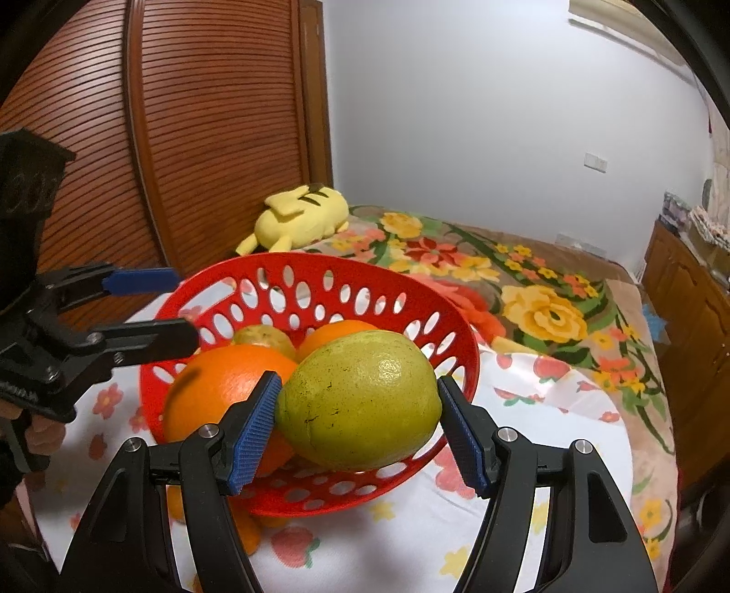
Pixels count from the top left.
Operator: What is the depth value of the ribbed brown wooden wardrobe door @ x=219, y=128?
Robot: ~69.8 cm.
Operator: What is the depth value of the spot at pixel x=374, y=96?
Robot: ~160.6 cm.
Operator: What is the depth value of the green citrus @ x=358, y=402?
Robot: ~8.5 cm.
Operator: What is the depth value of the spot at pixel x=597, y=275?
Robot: ~85.0 cm.
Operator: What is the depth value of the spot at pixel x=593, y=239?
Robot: ~138.2 cm.
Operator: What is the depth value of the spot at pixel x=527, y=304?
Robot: ~75.9 cm.
